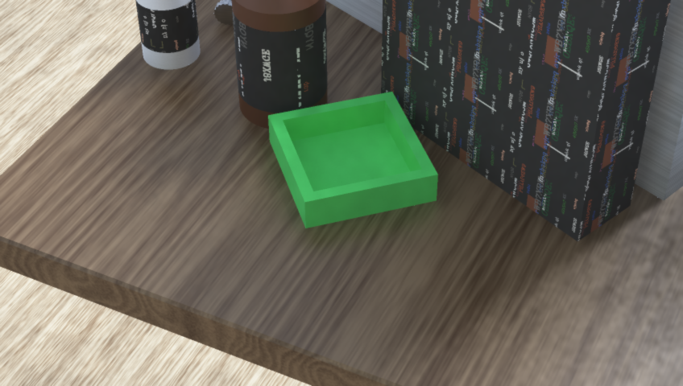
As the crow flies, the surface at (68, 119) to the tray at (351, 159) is 0.20 metres.
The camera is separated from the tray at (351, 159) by 0.85 metres.
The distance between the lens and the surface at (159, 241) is 0.80 metres.
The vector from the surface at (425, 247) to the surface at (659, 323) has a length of 0.15 metres.
